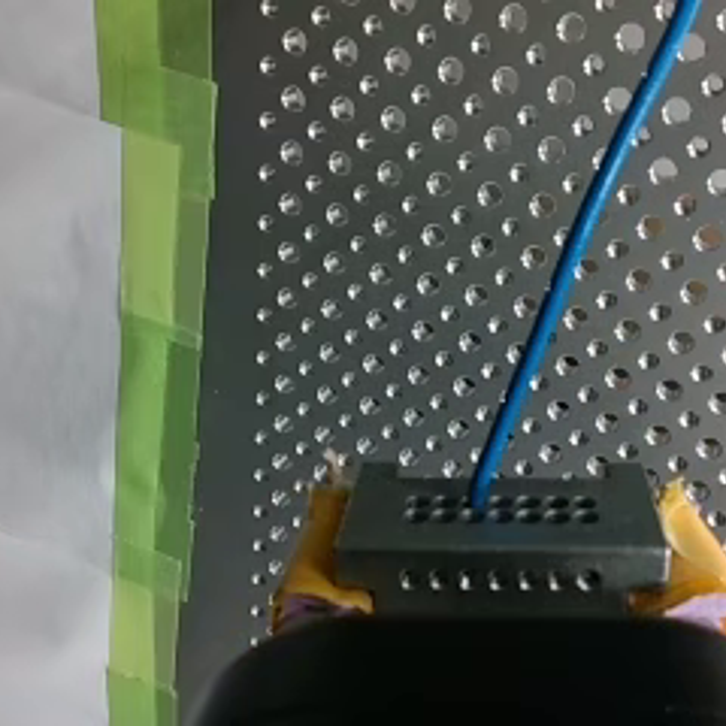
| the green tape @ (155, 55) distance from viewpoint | 35.0 cm |
